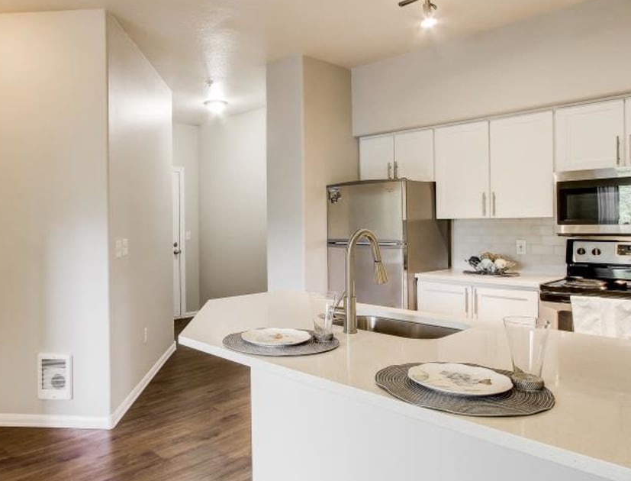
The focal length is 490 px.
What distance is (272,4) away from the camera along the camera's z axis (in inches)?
124

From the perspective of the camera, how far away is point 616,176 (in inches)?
116

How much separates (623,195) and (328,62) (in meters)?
2.53

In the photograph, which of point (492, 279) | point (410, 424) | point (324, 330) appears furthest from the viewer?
point (492, 279)

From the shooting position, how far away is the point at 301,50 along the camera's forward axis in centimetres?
398

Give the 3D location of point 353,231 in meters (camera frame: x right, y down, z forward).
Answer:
(0.31, -0.07, 3.94)

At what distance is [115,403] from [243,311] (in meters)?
1.75

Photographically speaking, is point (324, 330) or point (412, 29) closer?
point (324, 330)

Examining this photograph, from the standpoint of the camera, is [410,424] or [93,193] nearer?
[410,424]

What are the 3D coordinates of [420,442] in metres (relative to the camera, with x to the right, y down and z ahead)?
(0.29, 0.56, 1.34)

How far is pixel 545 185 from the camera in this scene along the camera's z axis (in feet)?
11.0

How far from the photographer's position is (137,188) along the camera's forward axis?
392 centimetres

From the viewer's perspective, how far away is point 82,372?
129 inches

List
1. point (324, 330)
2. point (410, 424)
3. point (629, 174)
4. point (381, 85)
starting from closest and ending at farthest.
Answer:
point (410, 424), point (324, 330), point (629, 174), point (381, 85)

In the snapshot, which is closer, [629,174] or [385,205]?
[629,174]

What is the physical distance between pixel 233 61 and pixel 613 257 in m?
3.28

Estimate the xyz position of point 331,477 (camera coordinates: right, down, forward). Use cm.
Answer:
(5, 76, 157)

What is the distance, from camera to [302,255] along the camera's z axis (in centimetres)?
405

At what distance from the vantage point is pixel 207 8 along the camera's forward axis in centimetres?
322

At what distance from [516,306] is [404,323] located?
1575 millimetres

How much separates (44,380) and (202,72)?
2828 mm

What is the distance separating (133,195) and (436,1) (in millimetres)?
2540

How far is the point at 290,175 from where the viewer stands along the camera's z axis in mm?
4132
